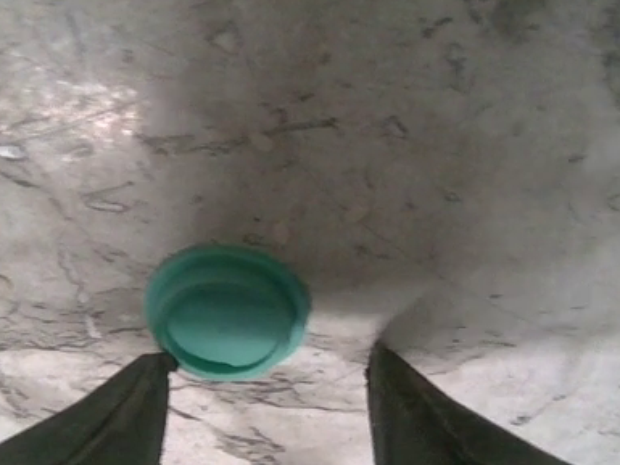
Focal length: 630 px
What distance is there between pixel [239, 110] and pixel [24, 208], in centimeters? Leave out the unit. 5.0
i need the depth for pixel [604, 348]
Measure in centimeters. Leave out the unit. 14.6
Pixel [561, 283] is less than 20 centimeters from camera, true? yes
